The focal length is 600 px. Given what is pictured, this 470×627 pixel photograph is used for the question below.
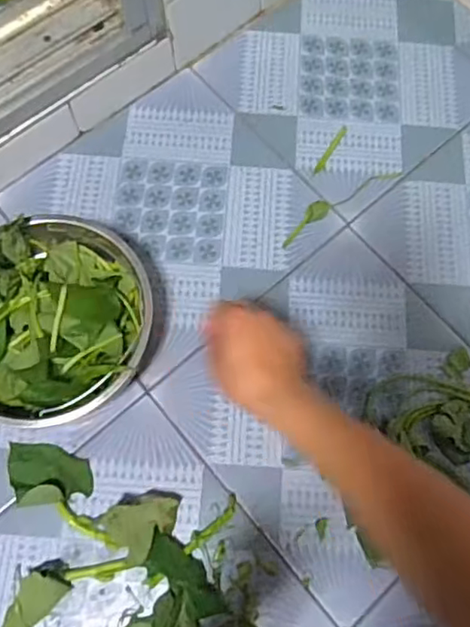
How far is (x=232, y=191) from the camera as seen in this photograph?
71.9 centimetres

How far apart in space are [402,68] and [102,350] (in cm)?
52.6

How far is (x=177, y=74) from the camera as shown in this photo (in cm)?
76.3

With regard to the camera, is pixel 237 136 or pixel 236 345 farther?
pixel 237 136

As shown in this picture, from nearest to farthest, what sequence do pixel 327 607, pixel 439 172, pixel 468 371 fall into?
pixel 327 607 < pixel 468 371 < pixel 439 172

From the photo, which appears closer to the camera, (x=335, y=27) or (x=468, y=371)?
(x=468, y=371)

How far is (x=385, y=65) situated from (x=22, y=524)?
0.69 m

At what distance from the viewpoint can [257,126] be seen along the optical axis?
2.442ft

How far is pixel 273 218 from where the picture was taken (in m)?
0.71

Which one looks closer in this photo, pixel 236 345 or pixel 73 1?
pixel 236 345

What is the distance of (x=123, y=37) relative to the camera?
26.22 inches

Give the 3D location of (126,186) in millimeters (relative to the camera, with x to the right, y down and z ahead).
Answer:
(-129, -153, 719)

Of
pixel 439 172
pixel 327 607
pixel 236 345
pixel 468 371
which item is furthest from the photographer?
pixel 439 172

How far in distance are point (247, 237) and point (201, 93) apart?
0.21m

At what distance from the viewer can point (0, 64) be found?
0.64 meters

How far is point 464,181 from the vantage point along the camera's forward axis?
0.73 meters

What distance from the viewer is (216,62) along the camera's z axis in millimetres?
771

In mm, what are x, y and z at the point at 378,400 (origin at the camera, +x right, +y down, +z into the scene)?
(154, 92, 652)

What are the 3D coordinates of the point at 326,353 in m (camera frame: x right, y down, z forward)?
(0.101, 0.042, 0.667)

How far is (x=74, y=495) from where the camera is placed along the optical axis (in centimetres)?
62.2

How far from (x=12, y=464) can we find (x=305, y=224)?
0.41 metres

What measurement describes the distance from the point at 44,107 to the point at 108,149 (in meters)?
0.10

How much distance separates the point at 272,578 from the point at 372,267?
34.3 centimetres
